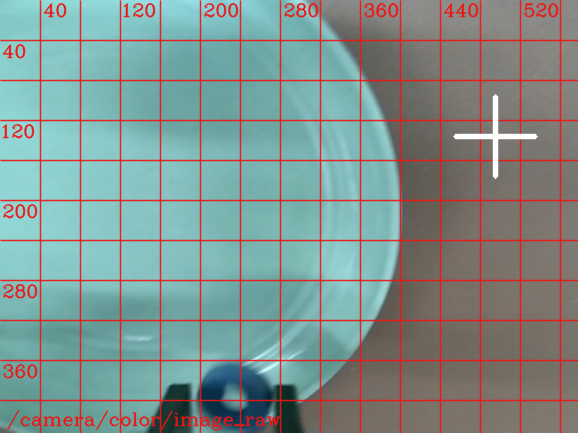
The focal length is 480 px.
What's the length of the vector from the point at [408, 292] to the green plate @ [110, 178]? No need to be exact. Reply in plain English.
13 centimetres
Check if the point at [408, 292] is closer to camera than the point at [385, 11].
Nope.
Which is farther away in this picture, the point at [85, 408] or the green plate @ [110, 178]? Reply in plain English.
The point at [85, 408], it's more distant.
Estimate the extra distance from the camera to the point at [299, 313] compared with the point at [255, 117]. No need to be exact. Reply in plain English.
I'd say 3 centimetres.
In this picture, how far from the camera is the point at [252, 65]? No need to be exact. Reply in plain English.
Around 15 centimetres.
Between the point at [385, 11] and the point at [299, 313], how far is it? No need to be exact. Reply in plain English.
Approximately 11 centimetres.
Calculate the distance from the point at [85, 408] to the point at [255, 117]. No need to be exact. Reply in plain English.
I get 15 centimetres.
